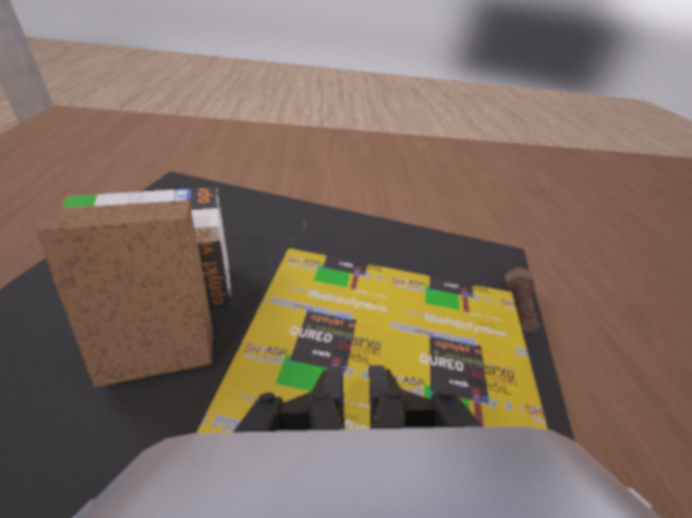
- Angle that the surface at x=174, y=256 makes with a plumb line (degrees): 15
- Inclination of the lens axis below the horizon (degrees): 41
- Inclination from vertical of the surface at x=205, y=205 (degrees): 90
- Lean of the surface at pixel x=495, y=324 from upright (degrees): 90
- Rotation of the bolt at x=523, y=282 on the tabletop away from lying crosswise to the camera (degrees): 75
